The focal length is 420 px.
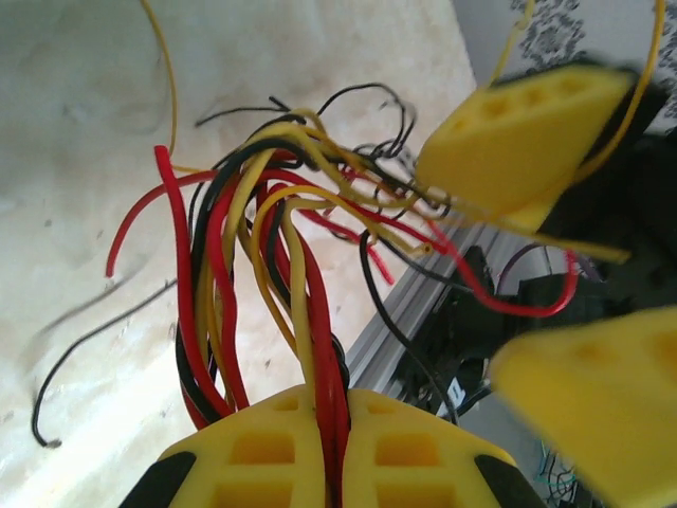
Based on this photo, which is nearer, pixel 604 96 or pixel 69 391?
pixel 604 96

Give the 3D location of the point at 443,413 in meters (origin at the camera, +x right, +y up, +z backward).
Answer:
(0.110, -0.153, -0.407)

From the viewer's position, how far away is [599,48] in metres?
0.48

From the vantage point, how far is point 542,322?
32.9 cm

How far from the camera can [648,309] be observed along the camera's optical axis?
0.13m

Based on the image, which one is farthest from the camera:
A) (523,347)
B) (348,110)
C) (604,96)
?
(348,110)

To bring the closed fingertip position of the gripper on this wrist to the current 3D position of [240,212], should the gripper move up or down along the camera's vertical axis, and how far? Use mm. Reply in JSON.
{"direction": "up", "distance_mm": 44}

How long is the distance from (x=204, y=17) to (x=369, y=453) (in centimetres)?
25.3

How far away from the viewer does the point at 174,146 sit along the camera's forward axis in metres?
0.22

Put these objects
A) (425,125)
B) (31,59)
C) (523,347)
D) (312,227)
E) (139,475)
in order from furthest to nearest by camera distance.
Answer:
(425,125), (312,227), (139,475), (31,59), (523,347)

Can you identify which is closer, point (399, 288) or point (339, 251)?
point (339, 251)

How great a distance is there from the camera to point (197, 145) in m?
0.23

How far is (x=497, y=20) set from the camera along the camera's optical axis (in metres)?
0.52

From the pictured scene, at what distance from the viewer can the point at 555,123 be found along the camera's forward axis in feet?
0.41

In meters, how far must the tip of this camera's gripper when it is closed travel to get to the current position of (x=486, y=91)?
0.11

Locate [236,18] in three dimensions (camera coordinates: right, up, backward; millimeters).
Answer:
(-58, 146, -253)

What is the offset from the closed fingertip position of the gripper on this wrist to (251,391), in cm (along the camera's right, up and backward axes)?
(-4.9, -4.5, -15.4)

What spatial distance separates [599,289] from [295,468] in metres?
0.33

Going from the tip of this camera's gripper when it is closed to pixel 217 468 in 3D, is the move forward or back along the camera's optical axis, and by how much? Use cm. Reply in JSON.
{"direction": "back", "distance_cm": 3.3}

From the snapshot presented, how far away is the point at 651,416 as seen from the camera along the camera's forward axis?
0.06 meters

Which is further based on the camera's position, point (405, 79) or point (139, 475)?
point (405, 79)

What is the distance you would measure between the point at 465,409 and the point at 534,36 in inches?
17.81

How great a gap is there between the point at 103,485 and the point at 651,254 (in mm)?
239

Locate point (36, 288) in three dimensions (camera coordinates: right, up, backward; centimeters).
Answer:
(-12.3, -1.3, -17.2)

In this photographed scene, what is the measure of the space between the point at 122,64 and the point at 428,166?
0.17 meters

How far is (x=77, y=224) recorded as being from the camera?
0.18 metres
